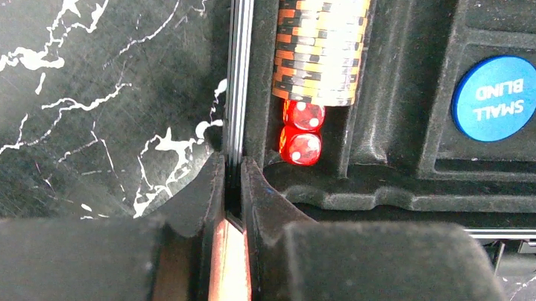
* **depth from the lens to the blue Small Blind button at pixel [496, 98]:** 0.18 m
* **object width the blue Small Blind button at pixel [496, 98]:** 0.05 m
